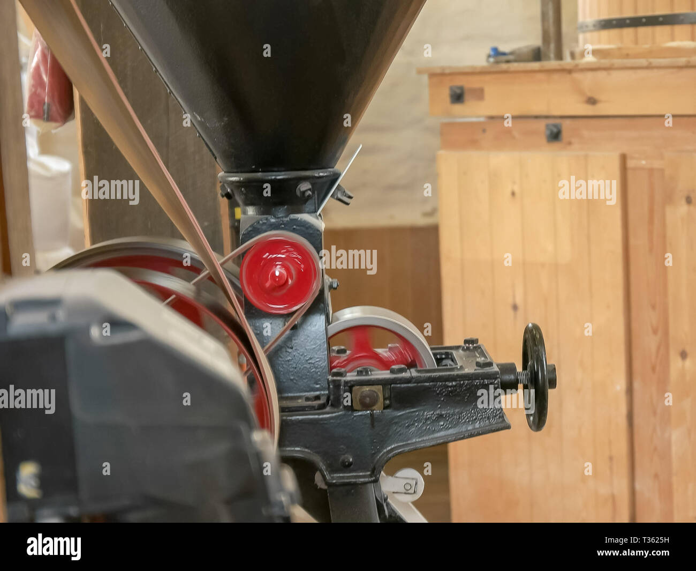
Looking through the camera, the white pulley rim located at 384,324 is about 80 inches away.
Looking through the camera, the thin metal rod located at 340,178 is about 80 inches away.
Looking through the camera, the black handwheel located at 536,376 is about 80 inches away.
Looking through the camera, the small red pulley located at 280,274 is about 76 inches away.
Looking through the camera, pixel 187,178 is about 110 inches away.
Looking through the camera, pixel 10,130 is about 72 inches away.
